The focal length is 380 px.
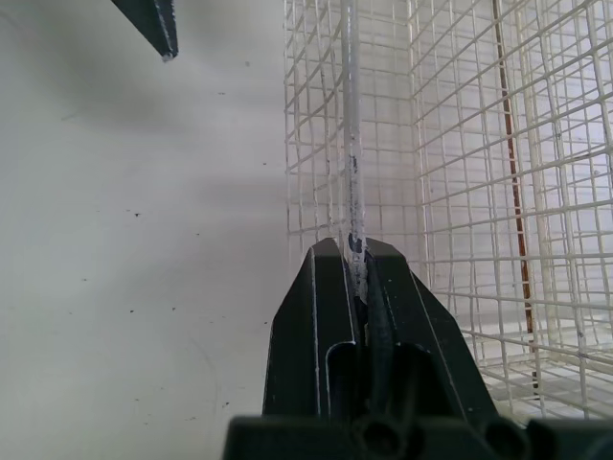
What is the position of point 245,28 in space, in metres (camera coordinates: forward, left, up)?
(0.177, 0.030, 0.096)

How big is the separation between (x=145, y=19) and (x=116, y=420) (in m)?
0.148

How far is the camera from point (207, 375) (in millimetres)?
160

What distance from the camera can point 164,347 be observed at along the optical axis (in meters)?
0.156

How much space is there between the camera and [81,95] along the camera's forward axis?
0.156 meters

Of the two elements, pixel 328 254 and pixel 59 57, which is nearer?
pixel 328 254

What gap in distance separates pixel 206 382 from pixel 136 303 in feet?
0.147

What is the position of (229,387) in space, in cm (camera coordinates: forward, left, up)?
(16.1, 3.4, -6.8)

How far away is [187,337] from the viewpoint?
15.9 centimetres

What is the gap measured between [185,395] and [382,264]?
12.2cm

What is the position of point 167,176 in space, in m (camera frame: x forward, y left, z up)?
(0.163, 0.062, 0.024)

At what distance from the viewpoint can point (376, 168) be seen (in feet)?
0.610

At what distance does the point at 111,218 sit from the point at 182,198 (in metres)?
0.030

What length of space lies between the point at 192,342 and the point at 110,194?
0.236ft

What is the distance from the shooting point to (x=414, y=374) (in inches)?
2.44

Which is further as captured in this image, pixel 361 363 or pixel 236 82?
pixel 236 82

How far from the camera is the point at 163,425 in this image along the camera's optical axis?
15.3 centimetres

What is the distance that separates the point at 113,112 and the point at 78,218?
48mm

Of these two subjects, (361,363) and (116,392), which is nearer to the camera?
(361,363)

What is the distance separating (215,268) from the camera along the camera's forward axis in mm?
165

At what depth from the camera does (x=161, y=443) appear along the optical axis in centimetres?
15.2
